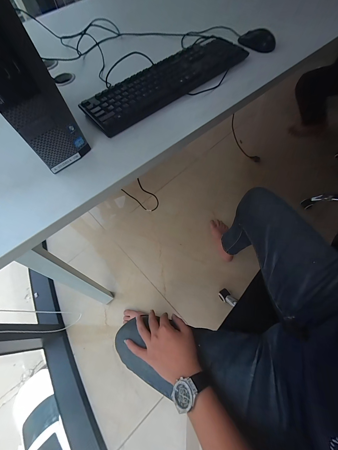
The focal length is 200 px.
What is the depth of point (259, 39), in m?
0.512
